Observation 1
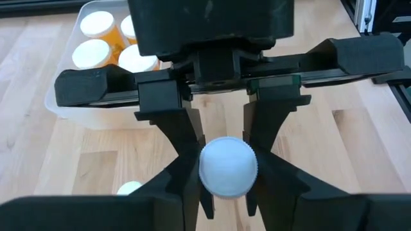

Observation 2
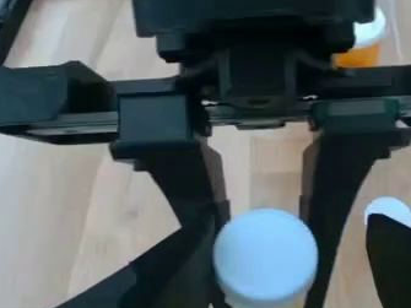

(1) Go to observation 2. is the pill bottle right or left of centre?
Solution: right
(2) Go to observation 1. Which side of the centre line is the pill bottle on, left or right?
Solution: left
